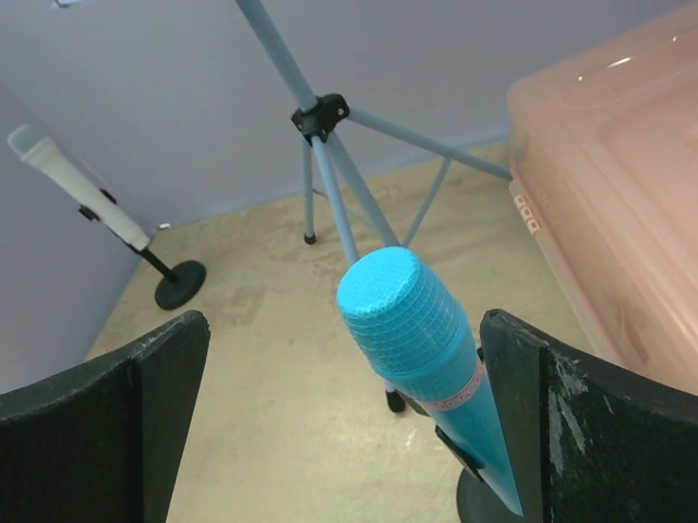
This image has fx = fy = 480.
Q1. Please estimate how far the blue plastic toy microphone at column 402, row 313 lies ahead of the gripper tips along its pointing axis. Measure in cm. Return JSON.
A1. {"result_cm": 1.2}

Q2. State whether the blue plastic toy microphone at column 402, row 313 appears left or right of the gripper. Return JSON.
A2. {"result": "right"}

